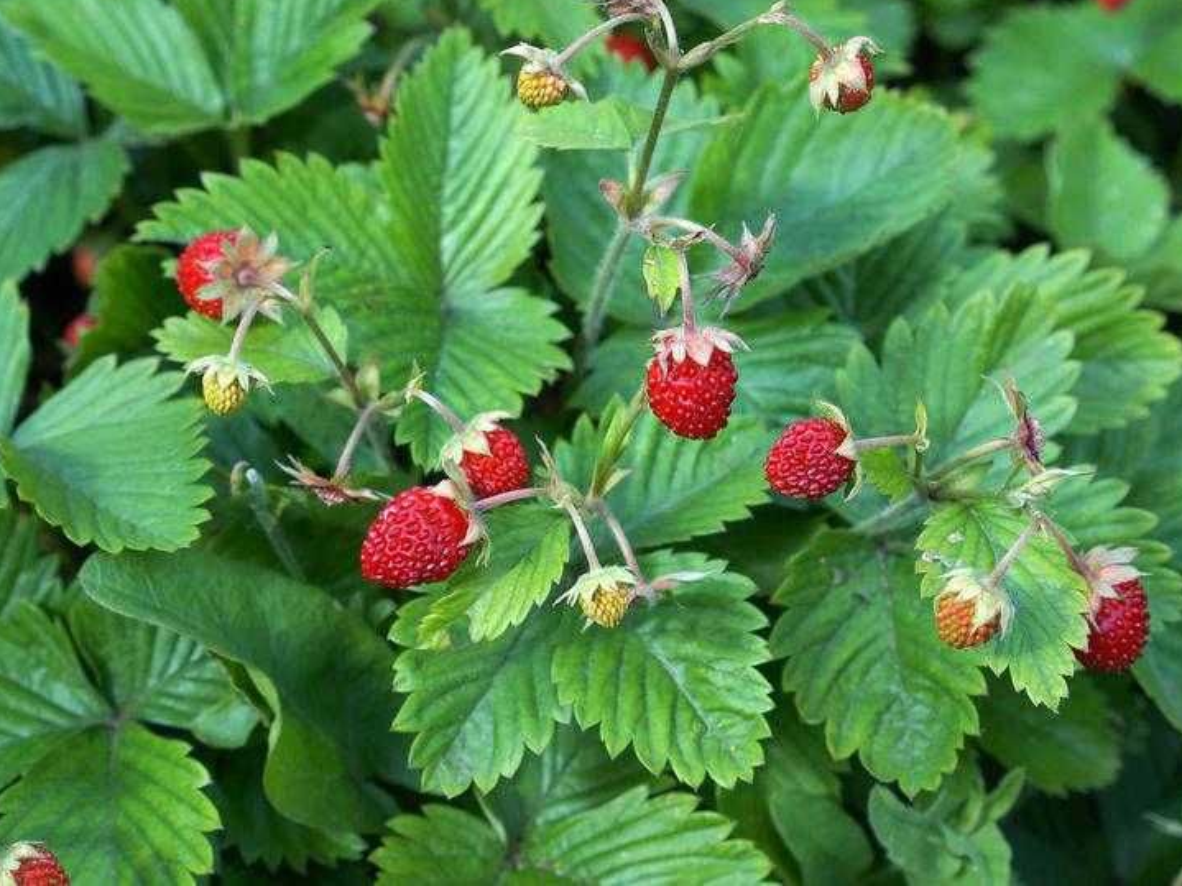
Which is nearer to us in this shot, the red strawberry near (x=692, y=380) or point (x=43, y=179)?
the red strawberry near (x=692, y=380)
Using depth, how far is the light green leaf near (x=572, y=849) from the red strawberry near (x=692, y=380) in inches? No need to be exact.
3 in
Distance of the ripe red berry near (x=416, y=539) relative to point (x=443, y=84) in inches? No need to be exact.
4 in
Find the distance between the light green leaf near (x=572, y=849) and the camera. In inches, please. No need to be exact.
14 in
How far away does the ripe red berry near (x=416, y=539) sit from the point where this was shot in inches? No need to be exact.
13 in
